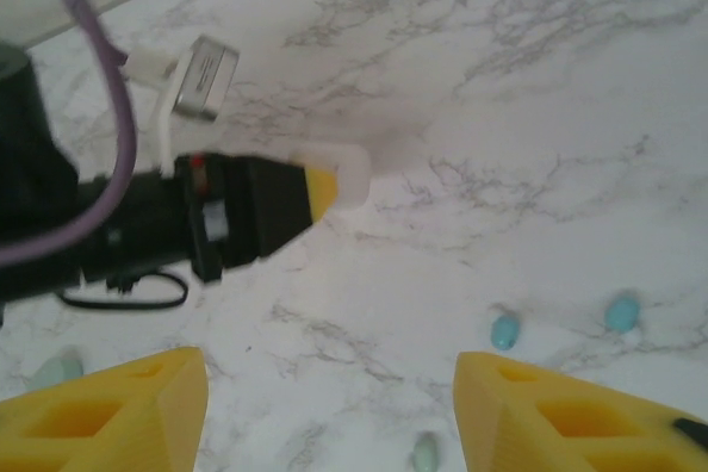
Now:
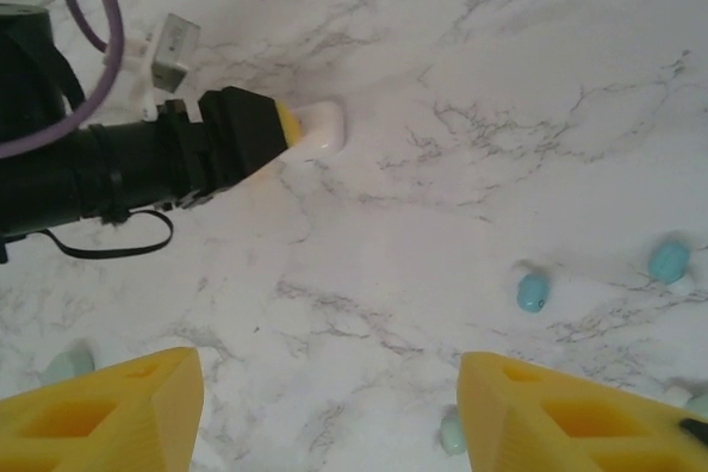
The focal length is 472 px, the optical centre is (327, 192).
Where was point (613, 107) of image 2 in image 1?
[583, 177]
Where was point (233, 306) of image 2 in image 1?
[227, 325]
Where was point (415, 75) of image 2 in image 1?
[415, 130]
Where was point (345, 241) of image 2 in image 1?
[339, 273]
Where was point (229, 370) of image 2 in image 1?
[218, 385]
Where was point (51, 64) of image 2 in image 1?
moved
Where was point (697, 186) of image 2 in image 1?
[650, 251]
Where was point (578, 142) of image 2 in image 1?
[553, 203]
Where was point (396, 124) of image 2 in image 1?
[394, 172]
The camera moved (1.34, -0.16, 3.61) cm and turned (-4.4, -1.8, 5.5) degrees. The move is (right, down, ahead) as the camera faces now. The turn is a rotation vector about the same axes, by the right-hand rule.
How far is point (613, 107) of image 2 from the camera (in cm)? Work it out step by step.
In image 1: (583, 177)
Lens distortion: small
Without the rotation = (583, 177) rotated by (4.4, 1.8, -5.5) degrees = (600, 114)
Shift in x = 600 − 613 = -13 px
Pixels from centre = 600 − 327 = 273 px
Depth = (focal length × move right − pixels from centre × move ahead) ÷ shift = (472 × 1.34 − 273 × 3.61) ÷ (-13) = (632.48 − 985.53) ÷ (-13) = -353.05 ÷ (-13) = 27.2 cm
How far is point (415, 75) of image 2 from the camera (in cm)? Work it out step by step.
In image 1: (415, 130)
Lens distortion: small
Without the rotation = (415, 130) rotated by (4.4, 1.8, -5.5) degrees = (424, 83)
Shift in x = 424 − 415 = 9 px, too small to triangulate
Depth ≈ 34.6 cm
